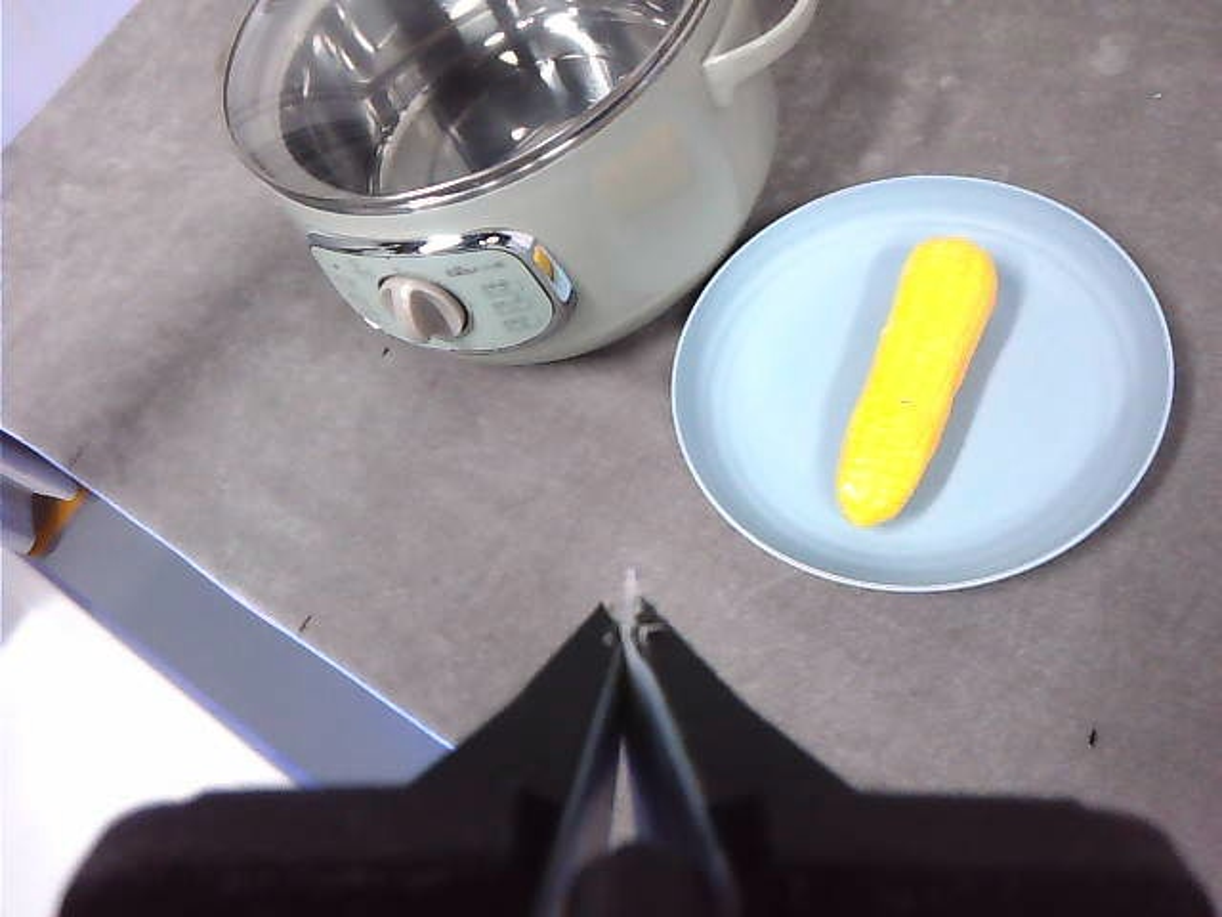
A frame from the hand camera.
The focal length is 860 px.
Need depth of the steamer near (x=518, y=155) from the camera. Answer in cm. 32.3 cm
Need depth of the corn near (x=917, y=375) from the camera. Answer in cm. 34.5 cm
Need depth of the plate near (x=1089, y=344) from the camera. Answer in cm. 36.4 cm
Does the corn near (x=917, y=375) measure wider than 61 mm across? no
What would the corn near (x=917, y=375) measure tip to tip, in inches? 5.1 in
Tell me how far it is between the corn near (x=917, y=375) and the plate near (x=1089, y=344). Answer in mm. 82 mm
